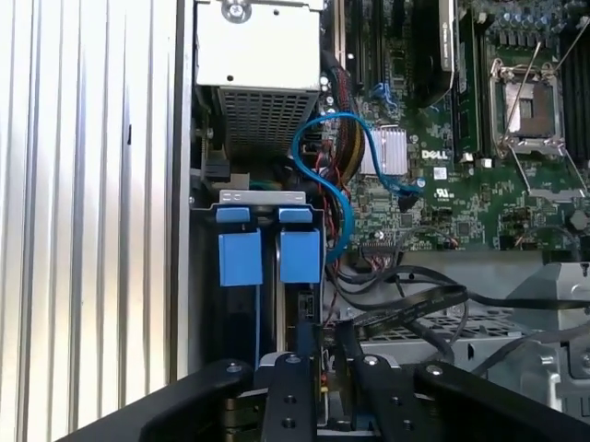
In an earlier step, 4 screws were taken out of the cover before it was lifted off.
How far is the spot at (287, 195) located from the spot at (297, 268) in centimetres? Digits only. 3.8
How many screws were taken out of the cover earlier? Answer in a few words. 4 screws
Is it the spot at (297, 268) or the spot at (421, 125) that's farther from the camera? spot at (421, 125)
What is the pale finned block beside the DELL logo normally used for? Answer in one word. Cooling
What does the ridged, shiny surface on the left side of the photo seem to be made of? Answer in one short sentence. It seems to be made of metal.
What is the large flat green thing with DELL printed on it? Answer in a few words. A computer motherboard
